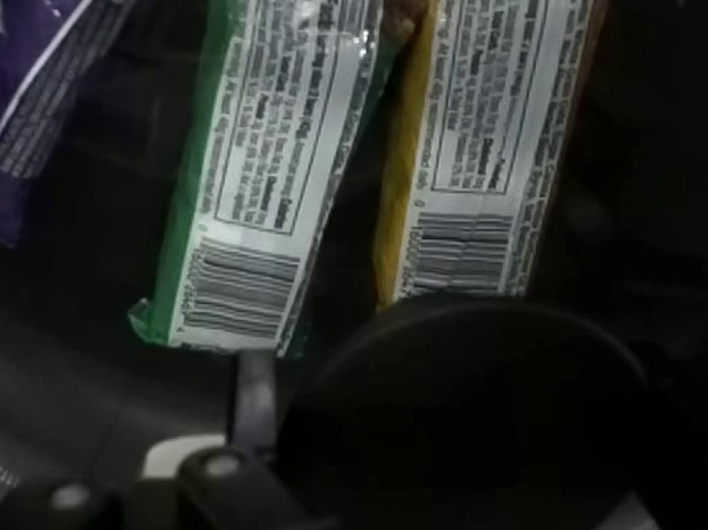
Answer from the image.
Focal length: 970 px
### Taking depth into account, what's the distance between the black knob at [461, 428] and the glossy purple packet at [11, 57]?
approximately 0.119 m

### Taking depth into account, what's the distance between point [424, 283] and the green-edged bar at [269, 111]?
approximately 0.066 m

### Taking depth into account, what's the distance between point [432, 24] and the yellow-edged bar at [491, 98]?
approximately 0.022 m

